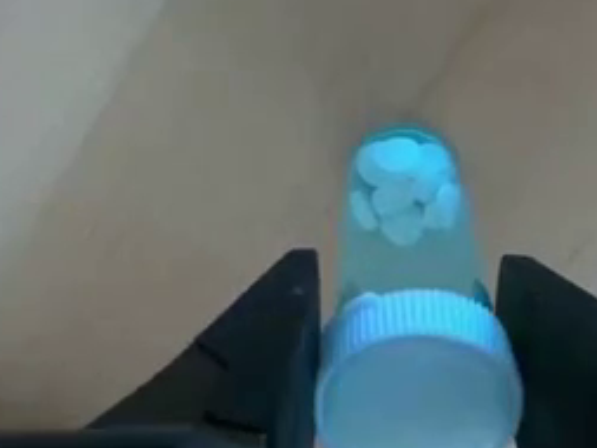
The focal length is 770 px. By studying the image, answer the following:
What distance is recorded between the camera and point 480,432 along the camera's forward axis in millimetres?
94

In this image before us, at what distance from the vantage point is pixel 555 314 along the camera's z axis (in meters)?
0.083

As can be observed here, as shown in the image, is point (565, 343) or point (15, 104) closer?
point (565, 343)

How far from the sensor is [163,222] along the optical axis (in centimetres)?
15.5

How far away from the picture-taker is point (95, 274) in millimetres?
163

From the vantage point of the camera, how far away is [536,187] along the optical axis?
0.145 m

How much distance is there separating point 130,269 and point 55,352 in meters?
0.029

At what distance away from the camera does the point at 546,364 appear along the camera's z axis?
0.273 ft

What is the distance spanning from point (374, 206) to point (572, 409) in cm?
5.7

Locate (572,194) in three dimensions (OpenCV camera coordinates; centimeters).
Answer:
(5.3, -0.6, 14.5)

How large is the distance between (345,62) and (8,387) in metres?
0.109

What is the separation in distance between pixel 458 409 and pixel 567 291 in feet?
0.063

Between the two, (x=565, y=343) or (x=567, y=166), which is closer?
(x=565, y=343)

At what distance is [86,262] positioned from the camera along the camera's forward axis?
162mm

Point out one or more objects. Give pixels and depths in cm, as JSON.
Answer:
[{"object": "small blue-green bottle", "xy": [409, 319], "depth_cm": 9.1}]

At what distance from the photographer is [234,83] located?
0.455ft

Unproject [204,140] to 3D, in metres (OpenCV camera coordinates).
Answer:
(-0.018, -0.016, 0.145)

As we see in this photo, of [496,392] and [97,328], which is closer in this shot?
[496,392]
